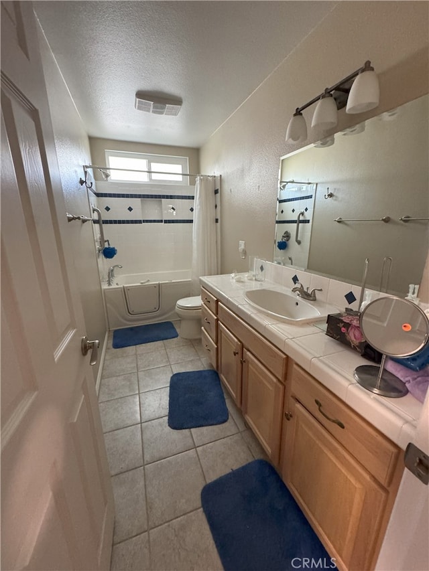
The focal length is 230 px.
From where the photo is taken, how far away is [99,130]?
281 centimetres

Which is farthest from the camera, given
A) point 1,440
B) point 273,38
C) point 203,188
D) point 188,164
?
point 188,164

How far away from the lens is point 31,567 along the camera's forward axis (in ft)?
1.33

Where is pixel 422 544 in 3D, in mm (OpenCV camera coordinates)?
(444, 553, 483)

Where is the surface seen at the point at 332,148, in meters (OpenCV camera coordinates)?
(0.71, -0.82, 1.35)

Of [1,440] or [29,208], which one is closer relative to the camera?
[1,440]

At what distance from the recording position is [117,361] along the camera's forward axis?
2420 millimetres

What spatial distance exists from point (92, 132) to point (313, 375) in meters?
3.60

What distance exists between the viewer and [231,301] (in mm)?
1549

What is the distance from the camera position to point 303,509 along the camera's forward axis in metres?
1.04

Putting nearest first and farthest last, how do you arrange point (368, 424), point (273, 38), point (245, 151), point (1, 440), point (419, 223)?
point (1, 440) → point (368, 424) → point (419, 223) → point (273, 38) → point (245, 151)

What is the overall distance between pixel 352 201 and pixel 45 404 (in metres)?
1.57

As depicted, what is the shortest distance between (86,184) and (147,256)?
4.60ft

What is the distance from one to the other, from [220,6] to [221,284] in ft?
5.44

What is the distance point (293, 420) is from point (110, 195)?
354 cm

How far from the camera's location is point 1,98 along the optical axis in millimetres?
457

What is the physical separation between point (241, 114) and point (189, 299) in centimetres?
201

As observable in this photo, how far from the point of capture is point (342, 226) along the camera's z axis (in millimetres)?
1348

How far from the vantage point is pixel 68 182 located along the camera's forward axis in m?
1.61

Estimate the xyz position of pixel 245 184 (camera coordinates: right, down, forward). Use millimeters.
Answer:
(316, -1025, 2293)

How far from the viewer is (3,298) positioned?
423 millimetres

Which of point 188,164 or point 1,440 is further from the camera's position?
point 188,164
